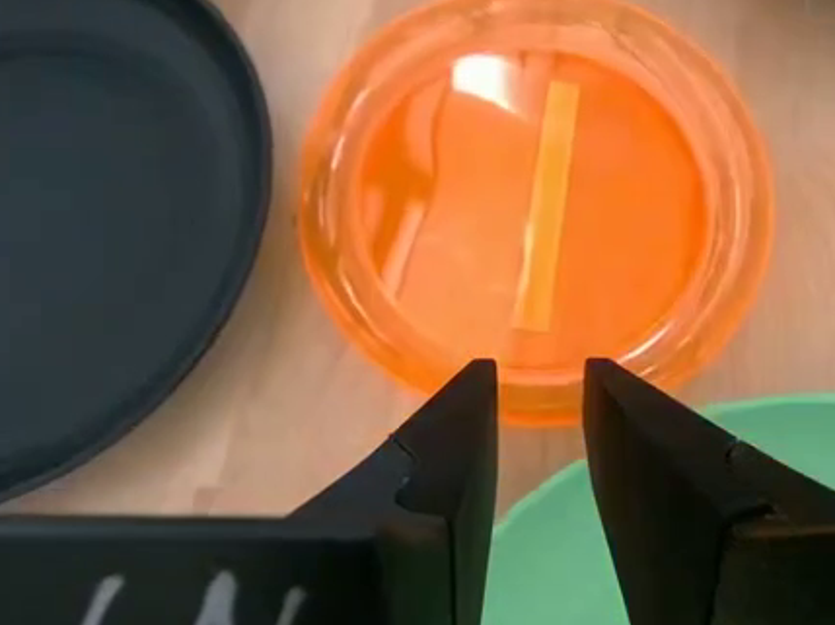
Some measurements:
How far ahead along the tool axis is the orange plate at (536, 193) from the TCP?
4.7 in

